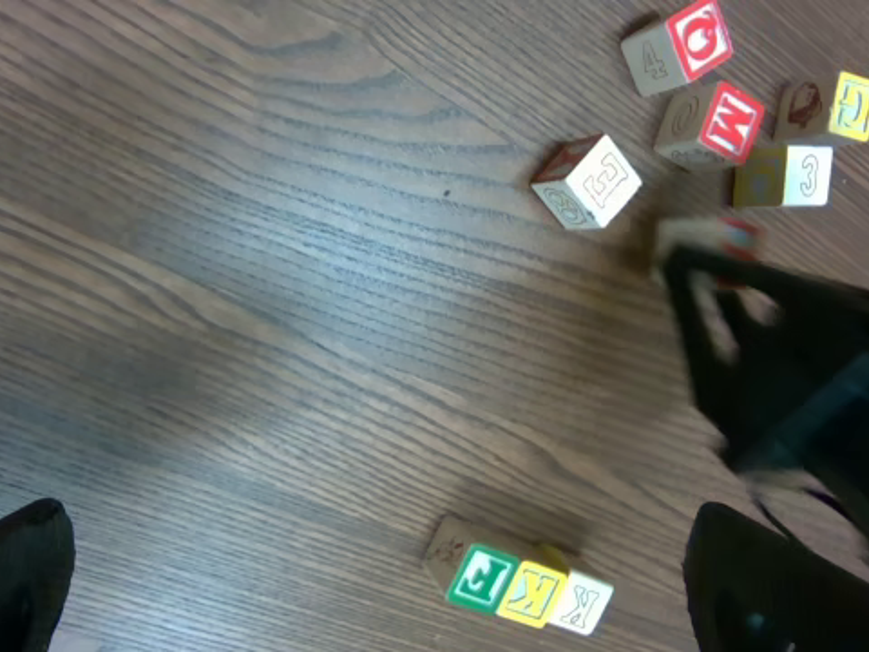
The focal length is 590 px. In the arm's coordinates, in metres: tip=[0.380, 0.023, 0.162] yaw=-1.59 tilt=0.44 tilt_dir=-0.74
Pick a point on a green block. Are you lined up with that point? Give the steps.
Green block: at (487, 567)
Where the gripper would land: (251, 355)
Error right in the image ≈ 0.103 m
Error up in the image ≈ -0.099 m
Image right, in the arm's axes = (cos(yaw), sin(yaw)) = (cos(-1.59), sin(-1.59)) = (-0.019, -1.000)
Image up, in the arm's axes = (-sin(yaw), cos(yaw)) = (1.000, -0.019)
Move = error right × image right + error up × image up = 0.103 × (-0.019, -1.000) + (-0.099) × (1.000, -0.019) = (-0.101, -0.101) m
Goal = tip + move = (0.380, 0.023) + (-0.101, -0.101) = (0.279, -0.078) m
Length of the move = √((-0.101)² + (-0.101)²) = 0.143 m
Lined up (within 0.02 m)? 0.143 ≥ 0.02, so no
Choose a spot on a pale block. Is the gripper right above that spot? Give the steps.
Pale block: at (589, 182)
Where the gripper would land: (251, 355)
Error right in the image ≈ 0.144 m
Error up in the image ≈ 0.077 m
Image right, in the arm's axes = (cos(yaw), sin(yaw)) = (cos(-1.59), sin(-1.59)) = (-0.019, -1.000)
Image up, in the arm's axes = (-sin(yaw), cos(yaw)) = (1.000, -0.019)
Move = error right × image right + error up × image up = 0.144 × (-0.019, -1.000) + 0.077 × (1.000, -0.019) = (0.074, -0.145) m
Goal = tip + move = (0.380, 0.023) + (0.074, -0.145) = (0.454, -0.122) m
Length of the move = √(0.074² + (-0.145)²) = 0.163 m
Lined up (within 0.02 m)? 0.163 ≥ 0.02, so no
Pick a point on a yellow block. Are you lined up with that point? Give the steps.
Yellow block: at (536, 587)
Where the gripper would land: (251, 355)
Error right in the image ≈ 0.129 m
Error up in the image ≈ -0.114 m
Image right, in the arm's axes = (cos(yaw), sin(yaw)) = (cos(-1.59), sin(-1.59)) = (-0.019, -1.000)
Image up, in the arm's axes = (-sin(yaw), cos(yaw)) = (1.000, -0.019)
Move = error right × image right + error up × image up = 0.129 × (-0.019, -1.000) + (-0.114) × (1.000, -0.019) = (-0.116, -0.127) m
Goal = tip + move = (0.380, 0.023) + (-0.116, -0.127) = (0.264, -0.104) m
Length of the move = √((-0.116)² + (-0.127)²) = 0.172 m
Lined up (within 0.02 m)? 0.172 ≥ 0.02, so no
